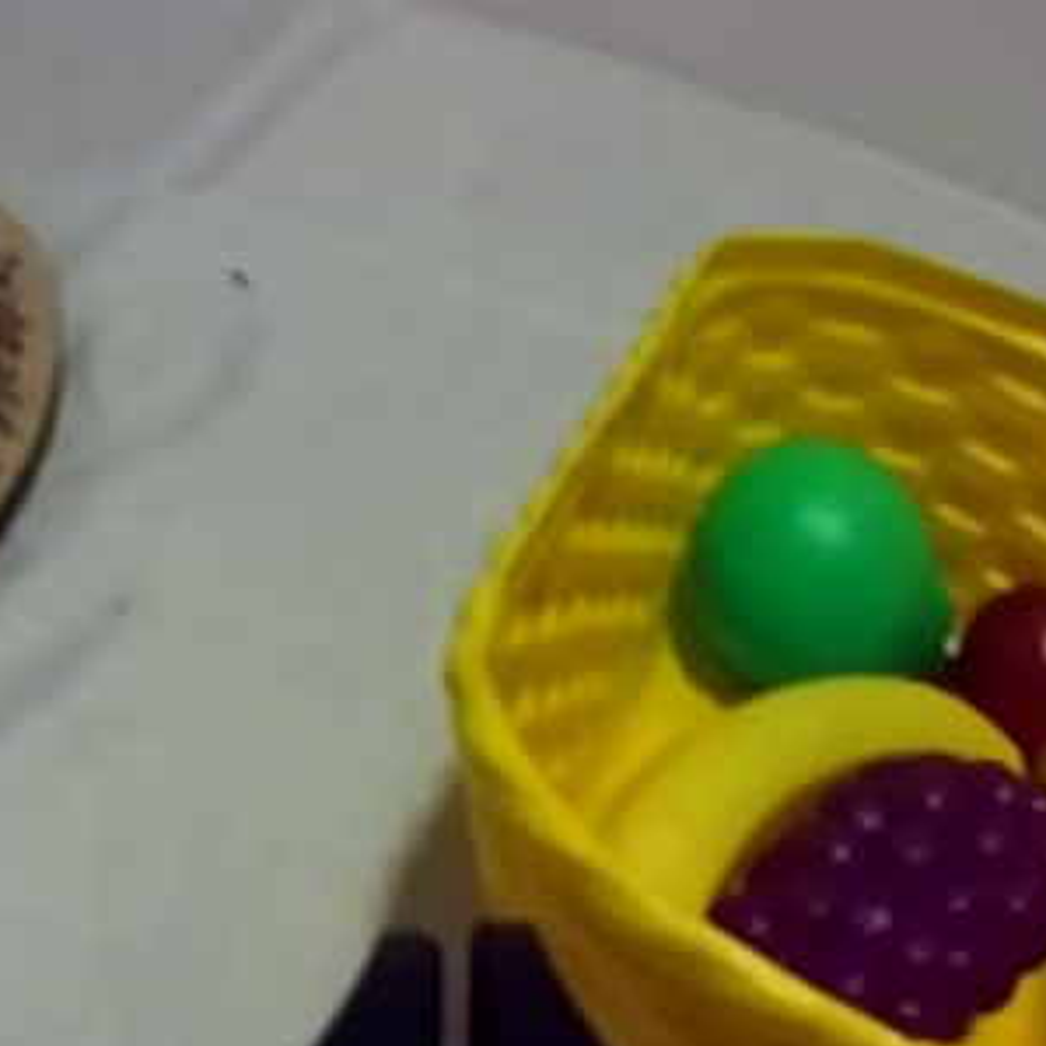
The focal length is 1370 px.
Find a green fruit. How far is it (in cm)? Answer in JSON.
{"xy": [813, 561], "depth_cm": 33.0}
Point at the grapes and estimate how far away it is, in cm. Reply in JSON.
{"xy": [914, 886], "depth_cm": 27.8}
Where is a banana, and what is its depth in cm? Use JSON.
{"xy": [767, 760], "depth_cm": 31.5}
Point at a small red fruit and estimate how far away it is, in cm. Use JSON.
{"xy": [1033, 662], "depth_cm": 34.2}
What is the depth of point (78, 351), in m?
0.410
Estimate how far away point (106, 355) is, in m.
0.411
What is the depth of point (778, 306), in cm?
33.4
